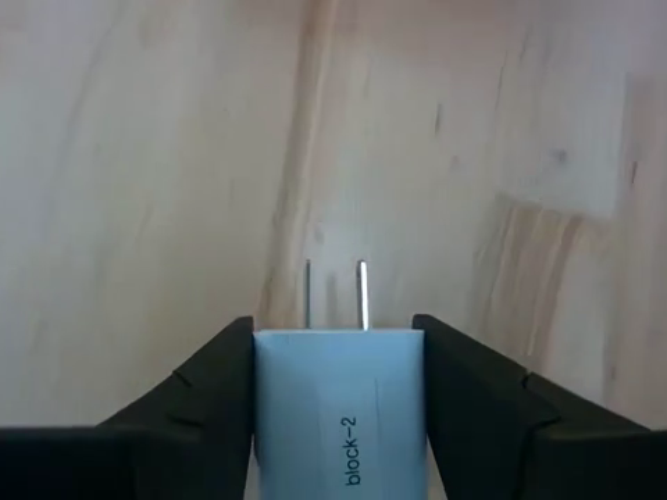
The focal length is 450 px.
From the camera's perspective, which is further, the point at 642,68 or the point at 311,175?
the point at 642,68

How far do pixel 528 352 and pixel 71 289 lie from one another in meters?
0.120

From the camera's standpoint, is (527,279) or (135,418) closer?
(135,418)

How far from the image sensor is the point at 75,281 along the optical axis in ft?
0.343

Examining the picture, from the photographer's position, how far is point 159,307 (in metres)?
0.108

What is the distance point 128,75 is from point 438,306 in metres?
0.101

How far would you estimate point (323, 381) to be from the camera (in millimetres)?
90

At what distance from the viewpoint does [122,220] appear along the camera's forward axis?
108 mm

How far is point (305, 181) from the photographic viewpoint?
0.389ft

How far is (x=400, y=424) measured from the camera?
9.0cm

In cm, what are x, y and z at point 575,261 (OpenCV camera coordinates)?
(6.8, 0.3, 13.2)

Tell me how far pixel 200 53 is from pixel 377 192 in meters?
0.059

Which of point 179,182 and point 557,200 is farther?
point 557,200

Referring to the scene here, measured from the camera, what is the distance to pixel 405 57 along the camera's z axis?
128mm

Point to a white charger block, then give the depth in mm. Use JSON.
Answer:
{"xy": [335, 403], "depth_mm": 89}

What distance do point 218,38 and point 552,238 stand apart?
0.107 m

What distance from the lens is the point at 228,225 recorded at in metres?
0.113

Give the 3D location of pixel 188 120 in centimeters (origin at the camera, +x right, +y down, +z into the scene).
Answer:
(-3.8, -3.4, 11.4)
